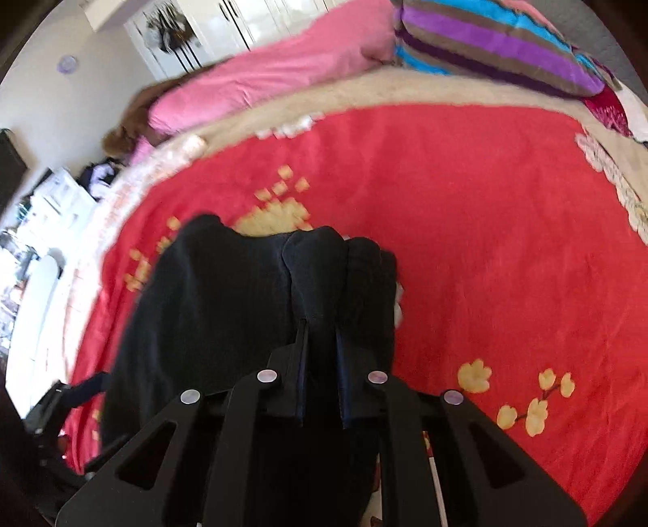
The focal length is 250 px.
<question>Could you estimate how far the surface at (x=512, y=292) is from the camera? Round it. Write numbers in words.</question>
<answer>Five inches</answer>
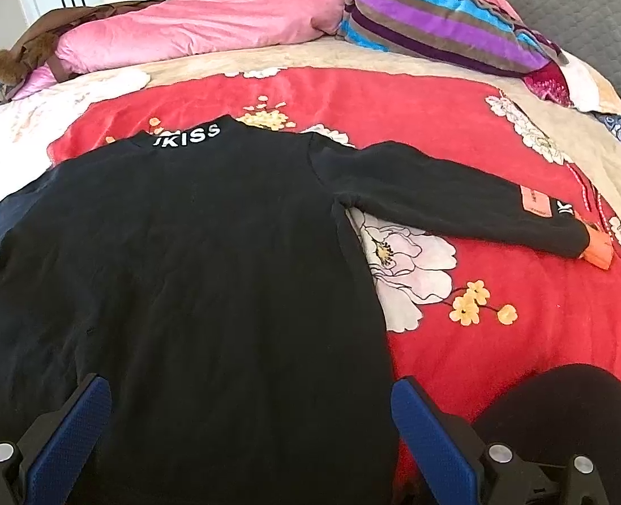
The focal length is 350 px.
<question>Could you estimate how far the surface at (x=262, y=382) is from the camera? Round it. Write numbers in words.</question>
<answer>Nine inches</answer>
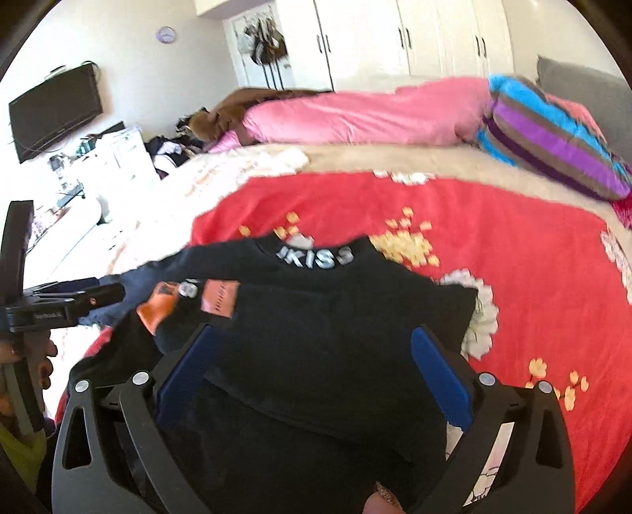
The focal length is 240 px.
<question>Could you estimate how far the surface at (x=236, y=271) is from the camera? Round it. Write numbers in words.</question>
<answer>Twelve inches</answer>
